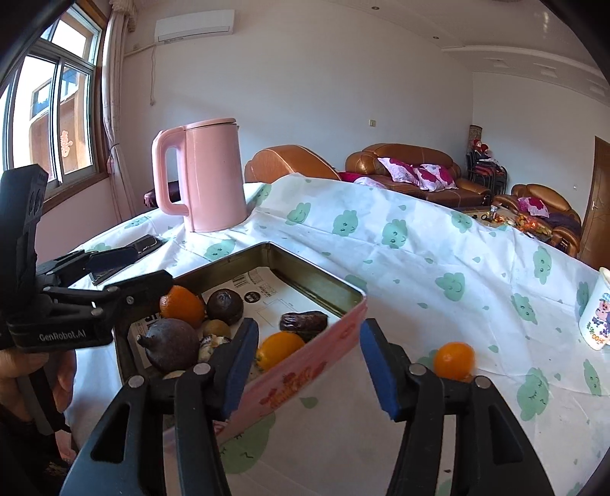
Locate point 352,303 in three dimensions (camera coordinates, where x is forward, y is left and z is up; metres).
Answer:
(0.214, -0.041, -0.038)

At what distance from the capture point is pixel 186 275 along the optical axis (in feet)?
0.72

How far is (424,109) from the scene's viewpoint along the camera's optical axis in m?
2.66

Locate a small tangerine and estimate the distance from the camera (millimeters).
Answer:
(454, 361), 147 millimeters

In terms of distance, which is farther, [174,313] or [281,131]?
[281,131]

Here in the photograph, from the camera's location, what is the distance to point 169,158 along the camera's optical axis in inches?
70.95

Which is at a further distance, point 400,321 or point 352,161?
point 352,161

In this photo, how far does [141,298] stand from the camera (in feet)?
0.41

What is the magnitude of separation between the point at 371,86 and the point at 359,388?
3.22 meters

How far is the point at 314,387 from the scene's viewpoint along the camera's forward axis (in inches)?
6.56

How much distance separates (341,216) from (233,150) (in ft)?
0.80

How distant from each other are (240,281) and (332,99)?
272.2cm

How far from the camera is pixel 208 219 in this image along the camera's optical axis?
417mm

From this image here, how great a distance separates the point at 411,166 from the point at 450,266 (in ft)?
8.46

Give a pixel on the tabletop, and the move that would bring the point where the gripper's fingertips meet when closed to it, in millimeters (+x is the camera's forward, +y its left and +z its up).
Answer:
[419,267], offset (183, -161, 30)

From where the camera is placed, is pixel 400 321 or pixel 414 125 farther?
pixel 414 125

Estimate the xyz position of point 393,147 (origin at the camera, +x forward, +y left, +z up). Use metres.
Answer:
(2.569, -1.079, 1.461)

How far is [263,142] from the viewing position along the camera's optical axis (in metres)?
2.18

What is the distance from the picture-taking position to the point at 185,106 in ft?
5.46
